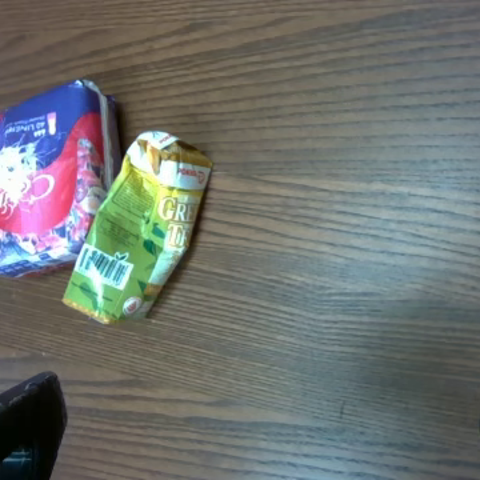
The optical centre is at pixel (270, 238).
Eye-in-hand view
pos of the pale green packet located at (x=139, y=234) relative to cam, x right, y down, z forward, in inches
[-3.6, -0.1, 11.9]

